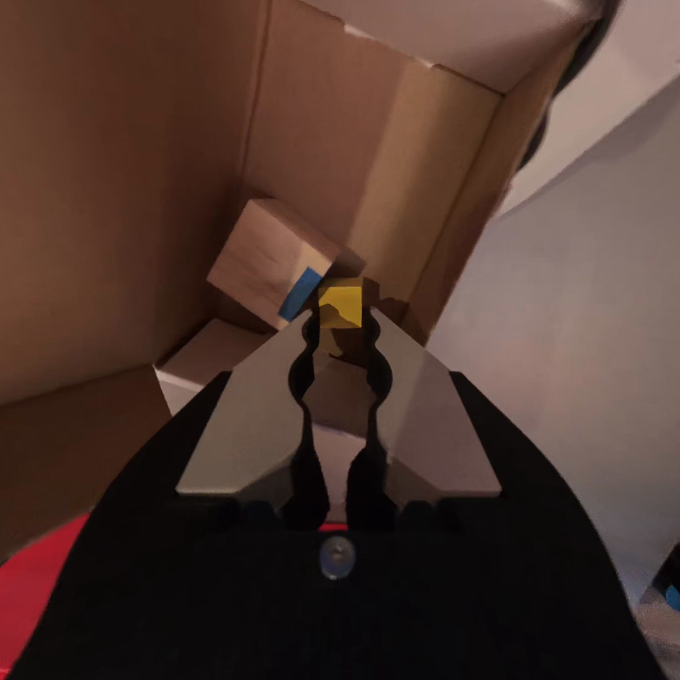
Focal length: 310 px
How far away from the viewer does the spot at pixel column 670, row 219 sit?
(a) 67 millimetres (b) 590 millimetres (c) 138 millimetres (d) 285 millimetres

c

How far away from the viewer does the spot at pixel column 591, row 669 sit?
(a) 80 millimetres (b) 39 millimetres (c) 166 millimetres

b

How far away from the viewer does the spot at pixel column 661, row 617 sit?
(a) 1263 millimetres (b) 1923 millimetres

a

How far away from the viewer does the spot at pixel column 51, row 433 sit?
(a) 533 millimetres (b) 94 millimetres (c) 168 millimetres (d) 299 millimetres

b

How far away from the viewer does the spot at pixel column 173, row 525 sit?
(a) 111 millimetres (b) 58 millimetres

b

